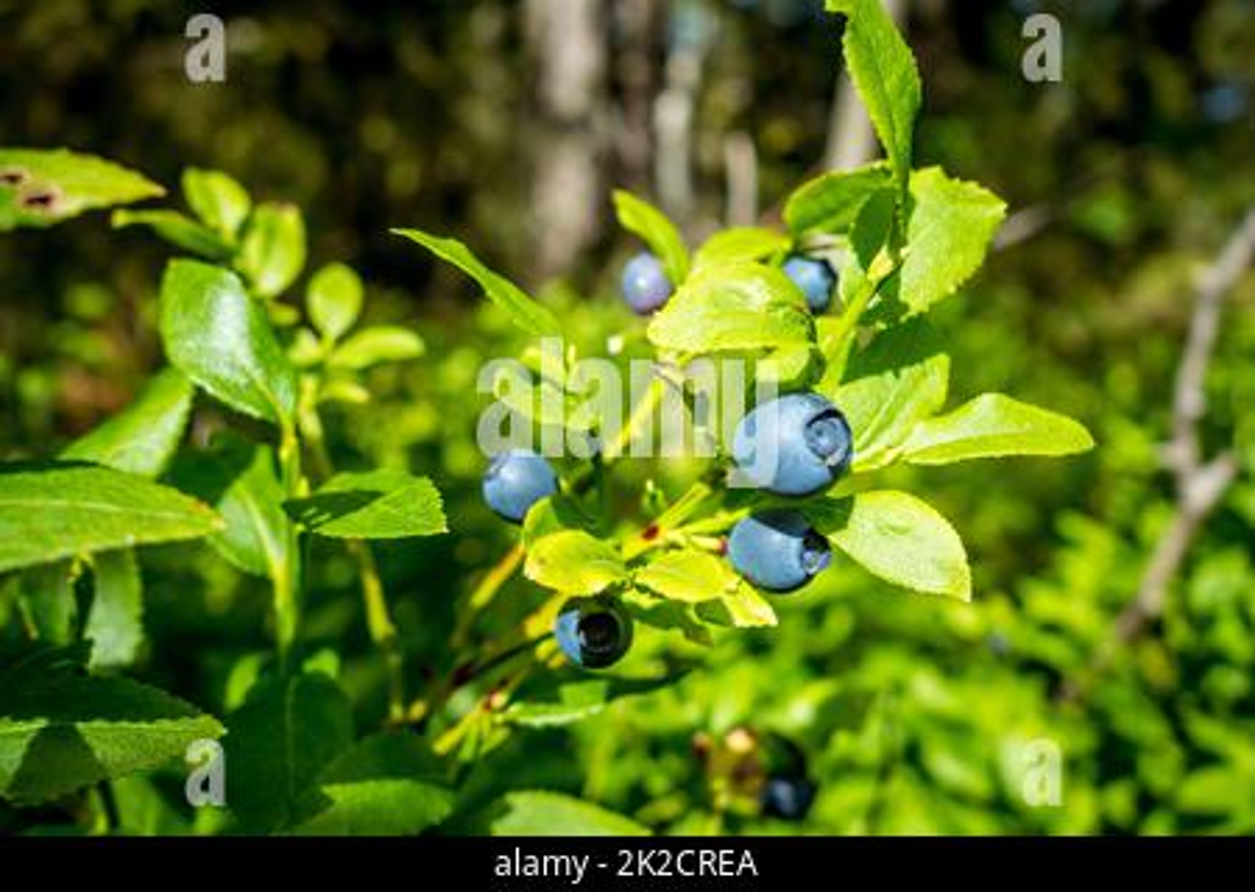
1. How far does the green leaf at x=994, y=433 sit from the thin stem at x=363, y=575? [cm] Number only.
5.9
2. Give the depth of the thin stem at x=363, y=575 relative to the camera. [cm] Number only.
16.3
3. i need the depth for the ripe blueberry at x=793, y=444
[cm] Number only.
12.8
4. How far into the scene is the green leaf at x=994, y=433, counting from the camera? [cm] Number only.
13.6
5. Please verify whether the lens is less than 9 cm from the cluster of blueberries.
no
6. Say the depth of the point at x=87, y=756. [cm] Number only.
13.2
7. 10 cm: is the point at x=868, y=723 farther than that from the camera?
yes
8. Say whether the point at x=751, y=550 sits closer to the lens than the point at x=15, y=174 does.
yes
